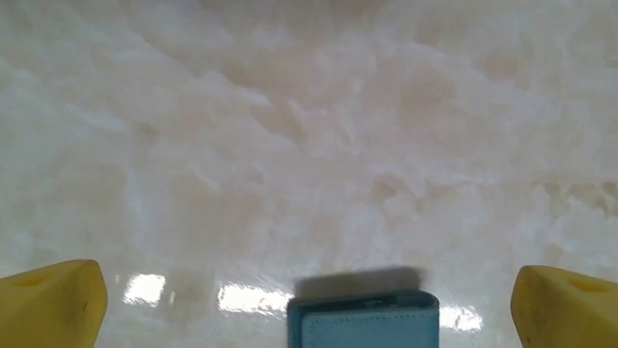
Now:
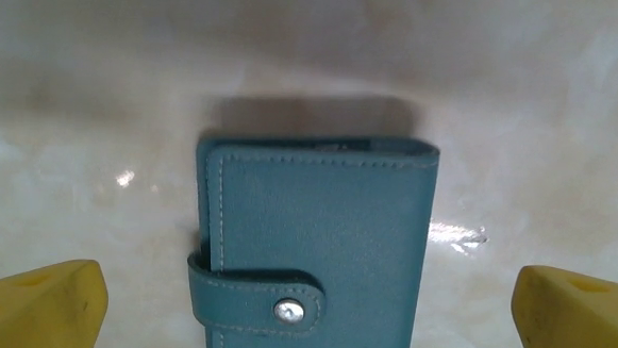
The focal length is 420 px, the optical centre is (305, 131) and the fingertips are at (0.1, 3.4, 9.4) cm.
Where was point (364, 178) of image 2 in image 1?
[396, 325]
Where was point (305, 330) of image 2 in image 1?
out of view
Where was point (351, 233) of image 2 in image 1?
out of view
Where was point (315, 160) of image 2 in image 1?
[366, 317]
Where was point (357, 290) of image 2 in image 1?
out of view
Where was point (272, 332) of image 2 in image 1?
out of view
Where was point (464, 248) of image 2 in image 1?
out of view
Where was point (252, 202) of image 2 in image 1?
out of view
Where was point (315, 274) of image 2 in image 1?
out of view
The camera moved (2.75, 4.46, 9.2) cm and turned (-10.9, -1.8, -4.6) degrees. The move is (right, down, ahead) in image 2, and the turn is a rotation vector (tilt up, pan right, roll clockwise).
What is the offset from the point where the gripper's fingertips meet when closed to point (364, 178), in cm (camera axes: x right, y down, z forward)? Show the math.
Same point in image 1: (396, 325)
Lens distortion: small
Without the rotation = (396, 325) rotated by (10.9, 1.8, 4.6) degrees = (392, 242)
Disparity in y = 242 − 178 = 64 px
Pixels from centre = 242 − 131 = 111 px
Depth = (focal length × move down − pixels from centre × move ahead) ÷ disparity = (420 × 4.46 − 111 × 9.2) ÷ 64 = (1873.2 − 1021.2) ÷ 64 = 852 ÷ 64 = 13.3 cm
Right of the camera = (x − centre x) × depth ÷ focal length = (364 − 305) × 13.3 ÷ 420 = 1.9 cm
Down from the camera = (y − centre y) × depth ÷ focal length = (178 − 131) × 13.3 ÷ 420 = 1.5 cm
From the fingertips = (right, down, depth) − fingertips = (1.9, 1.5, 13.3) − (0.1, 3.4, 9.4) = (1.8, -1.9, 3.9) cm
Would closing now pinch that exact spot? no
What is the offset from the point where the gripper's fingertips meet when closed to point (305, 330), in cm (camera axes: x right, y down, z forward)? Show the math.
Same point in image 1: out of view, so can't triangulate
Depth ≈ 13.9 cm
Right of the camera = (x − centre x) × depth ÷ focal length = (305 − 305) × 13.9 ÷ 420 = 0.0 cm
Down from the camera = (y − centre y) × depth ÷ focal length = (330 − 131) × 13.9 ÷ 420 = 6.6 cm
From the fingertips = (right, down, depth) − fingertips = (0.0, 6.6, 13.9) − (0.1, 3.4, 9.4) = (-0.1, 3.2, 4.5) cm
Would closing now pinch that exact spot? no
